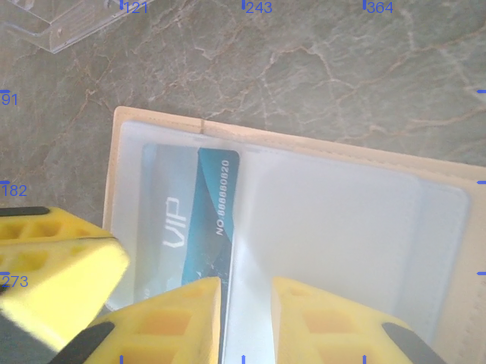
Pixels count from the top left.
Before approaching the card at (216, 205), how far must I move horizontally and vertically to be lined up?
left: 0.4 in / up: 0.6 in
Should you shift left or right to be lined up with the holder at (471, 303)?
right
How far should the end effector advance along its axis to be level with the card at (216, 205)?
1.0 in
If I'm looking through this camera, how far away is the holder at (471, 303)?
2.8 in
